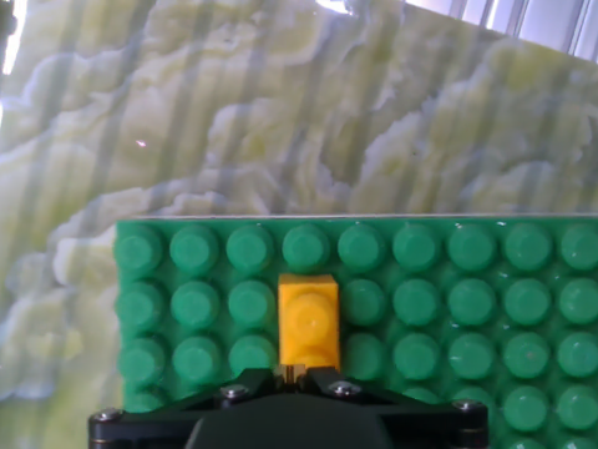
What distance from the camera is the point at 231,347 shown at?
0.33 metres

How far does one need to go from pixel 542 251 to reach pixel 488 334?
0.189 ft

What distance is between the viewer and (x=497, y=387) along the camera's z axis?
335 mm

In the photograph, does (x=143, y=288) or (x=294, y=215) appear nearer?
(x=143, y=288)

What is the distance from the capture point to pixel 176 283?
32.8 cm

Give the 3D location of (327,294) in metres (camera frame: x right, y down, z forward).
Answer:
(0.015, 0.037, 0.297)

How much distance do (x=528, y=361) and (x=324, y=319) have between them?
13.2 centimetres

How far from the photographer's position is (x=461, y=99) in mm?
377

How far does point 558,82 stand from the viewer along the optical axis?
0.38 m

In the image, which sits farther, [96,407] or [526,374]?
[96,407]

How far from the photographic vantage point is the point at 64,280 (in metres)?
0.38

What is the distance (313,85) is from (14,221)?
8.58 inches

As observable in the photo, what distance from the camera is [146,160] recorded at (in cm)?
37.4

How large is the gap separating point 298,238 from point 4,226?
0.668 feet

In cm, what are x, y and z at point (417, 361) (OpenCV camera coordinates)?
(6.8, 7.8, 32.4)

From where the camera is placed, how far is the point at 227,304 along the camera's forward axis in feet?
1.08

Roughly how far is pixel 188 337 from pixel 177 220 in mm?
69

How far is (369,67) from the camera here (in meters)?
0.37

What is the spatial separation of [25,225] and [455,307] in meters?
0.28

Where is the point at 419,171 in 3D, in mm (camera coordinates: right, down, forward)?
(81, -36, 380)

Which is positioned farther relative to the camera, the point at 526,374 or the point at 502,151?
the point at 502,151
